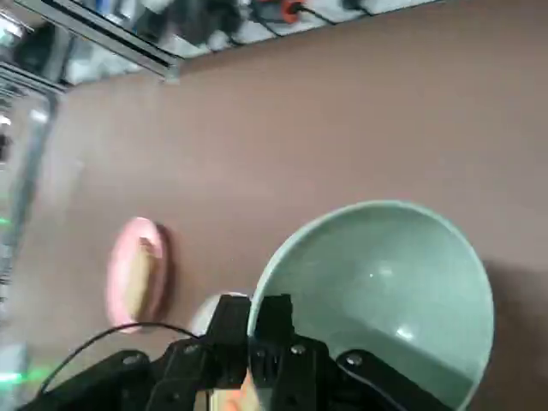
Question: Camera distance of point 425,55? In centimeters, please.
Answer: 29.3 cm

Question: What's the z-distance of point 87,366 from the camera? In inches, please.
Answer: 26.3 in

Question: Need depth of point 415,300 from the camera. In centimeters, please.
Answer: 16.5 cm

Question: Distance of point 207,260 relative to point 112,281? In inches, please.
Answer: 11.1 in

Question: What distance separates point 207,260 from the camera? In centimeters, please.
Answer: 45.7 cm

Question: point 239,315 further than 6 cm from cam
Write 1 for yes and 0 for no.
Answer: 1

